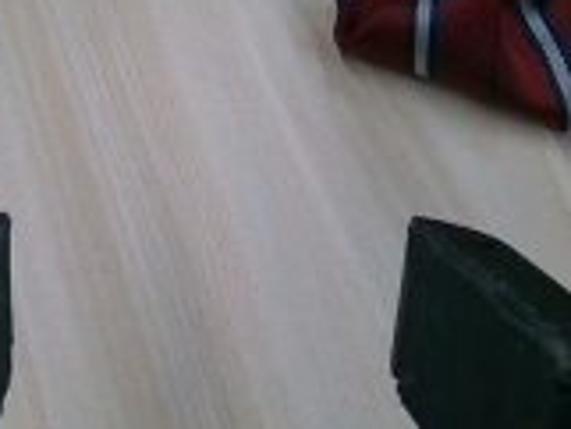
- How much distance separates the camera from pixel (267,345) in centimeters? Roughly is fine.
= 19
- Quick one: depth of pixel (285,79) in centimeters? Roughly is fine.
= 21
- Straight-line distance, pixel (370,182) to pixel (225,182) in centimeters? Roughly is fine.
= 4
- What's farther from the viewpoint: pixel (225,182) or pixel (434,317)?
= pixel (225,182)
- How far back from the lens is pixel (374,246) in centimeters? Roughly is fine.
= 20
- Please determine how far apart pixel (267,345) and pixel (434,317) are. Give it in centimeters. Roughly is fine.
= 10
